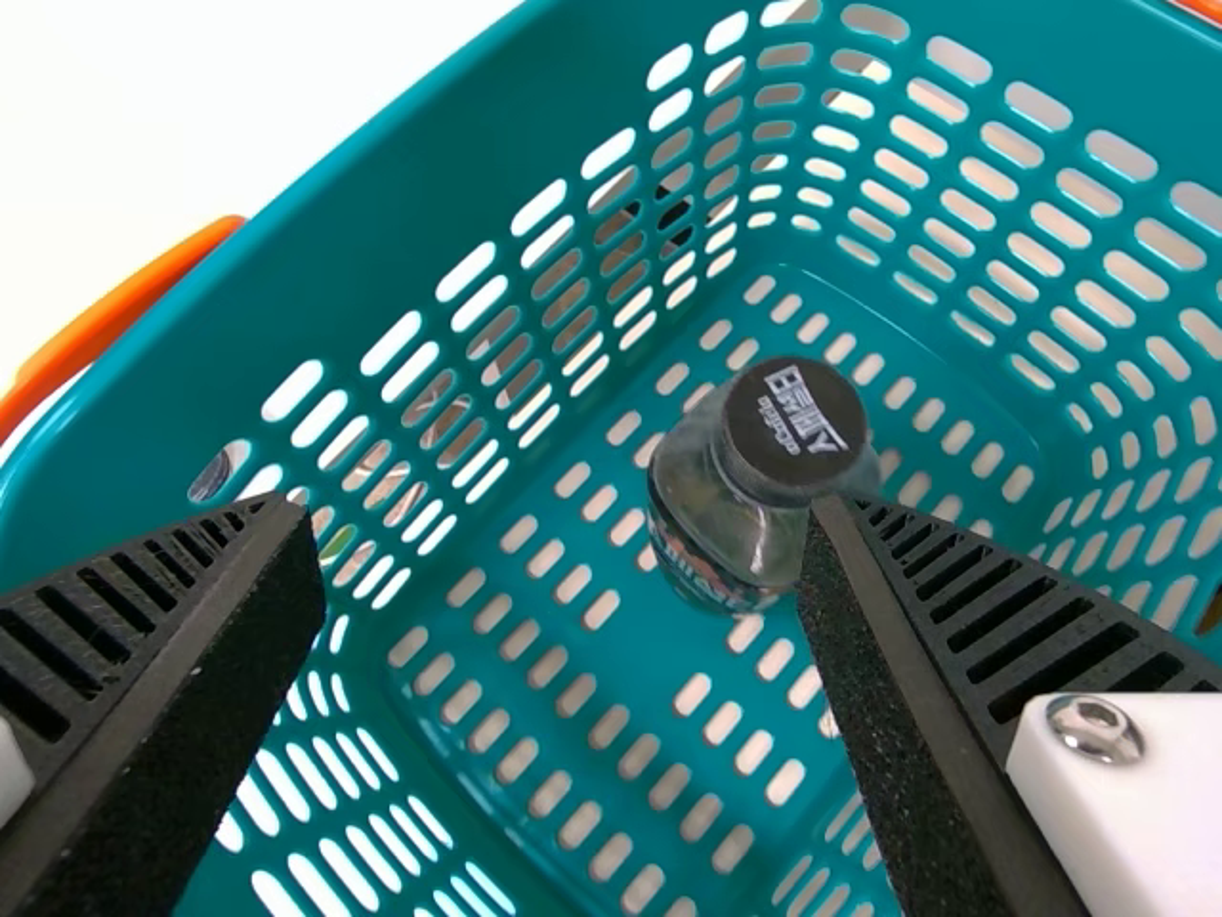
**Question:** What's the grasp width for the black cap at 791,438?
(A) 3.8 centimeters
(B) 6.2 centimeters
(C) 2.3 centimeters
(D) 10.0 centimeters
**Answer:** A

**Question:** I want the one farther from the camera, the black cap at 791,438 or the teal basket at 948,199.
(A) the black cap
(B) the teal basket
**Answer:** B

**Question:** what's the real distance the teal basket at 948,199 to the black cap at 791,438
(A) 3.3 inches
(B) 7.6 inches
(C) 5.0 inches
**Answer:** B

